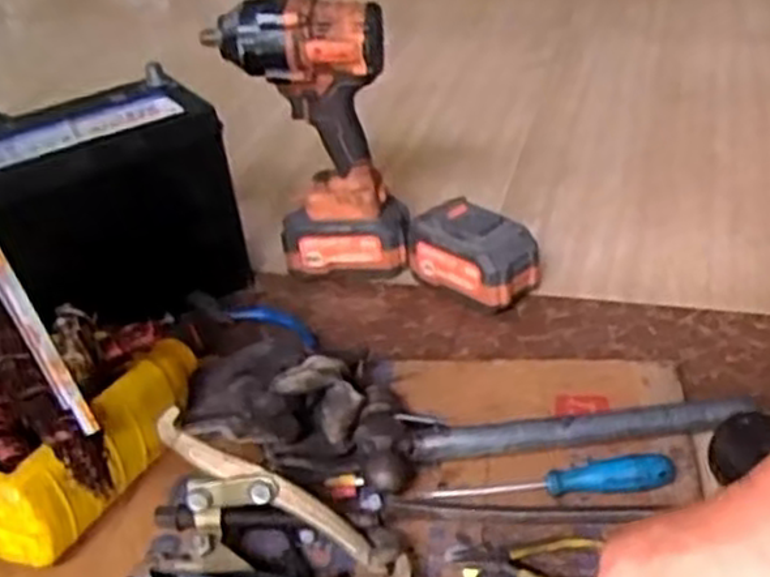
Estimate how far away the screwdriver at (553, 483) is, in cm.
73.0
